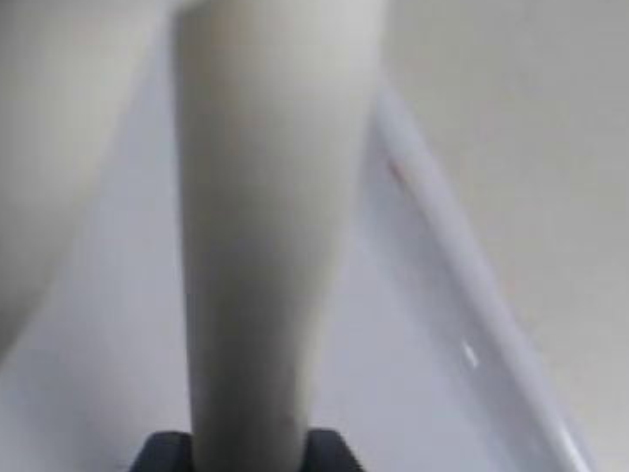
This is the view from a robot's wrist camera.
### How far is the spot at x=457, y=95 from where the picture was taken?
0.196 metres

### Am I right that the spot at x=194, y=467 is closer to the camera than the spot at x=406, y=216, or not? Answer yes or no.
yes

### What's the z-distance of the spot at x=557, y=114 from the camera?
0.200 metres

